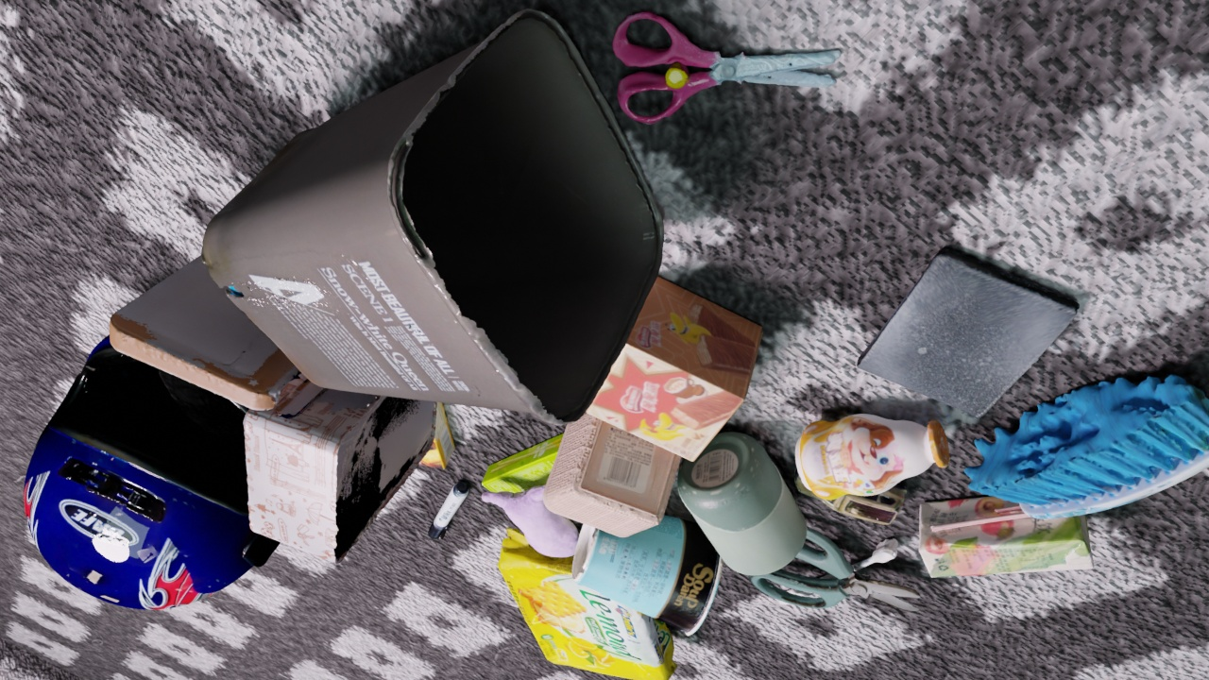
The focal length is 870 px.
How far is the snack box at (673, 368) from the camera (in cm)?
65.4
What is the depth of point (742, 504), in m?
0.71
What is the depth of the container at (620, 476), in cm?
72.1
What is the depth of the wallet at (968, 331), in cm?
59.2
